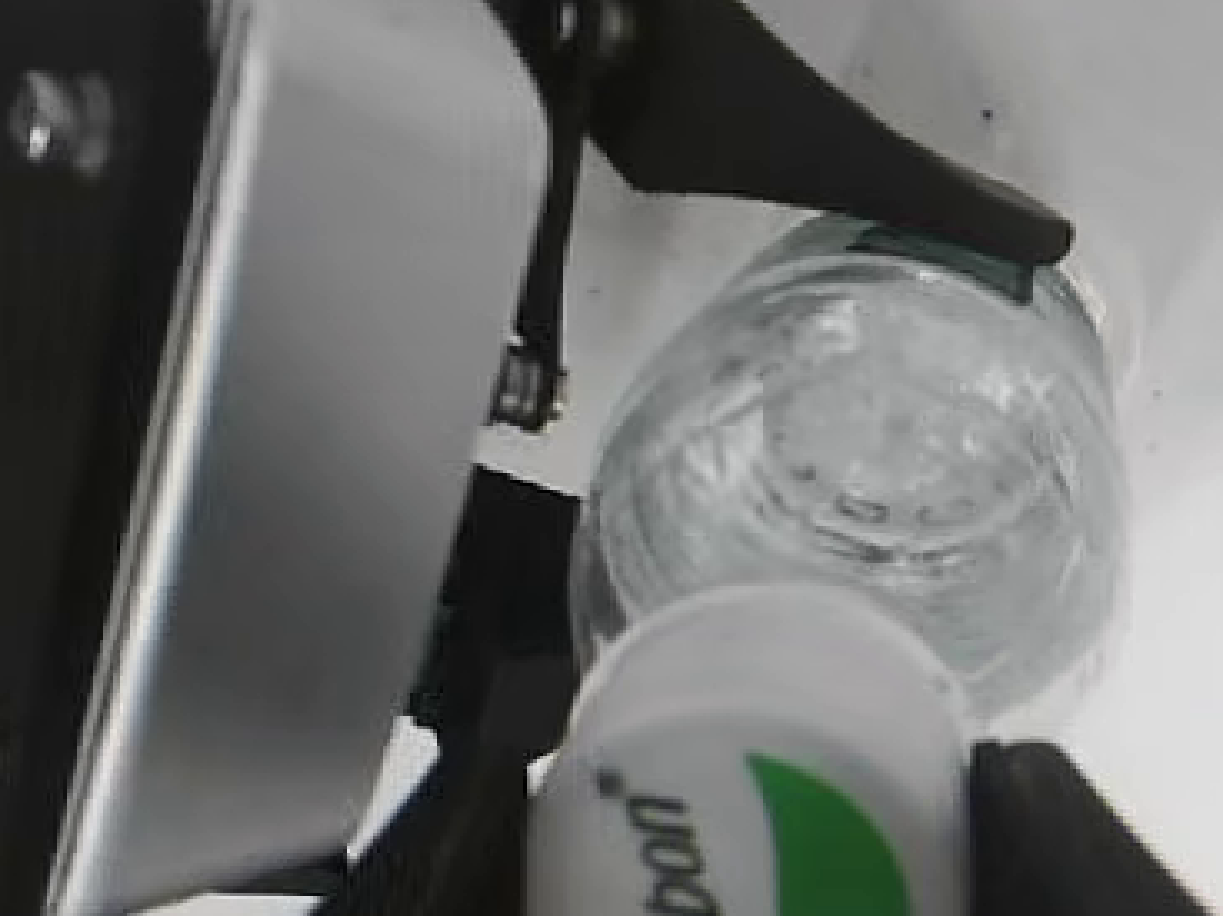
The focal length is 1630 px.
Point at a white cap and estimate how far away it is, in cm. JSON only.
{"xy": [748, 897], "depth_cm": 10.6}
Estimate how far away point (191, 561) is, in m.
0.106
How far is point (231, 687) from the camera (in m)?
0.112
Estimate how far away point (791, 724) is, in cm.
10.6
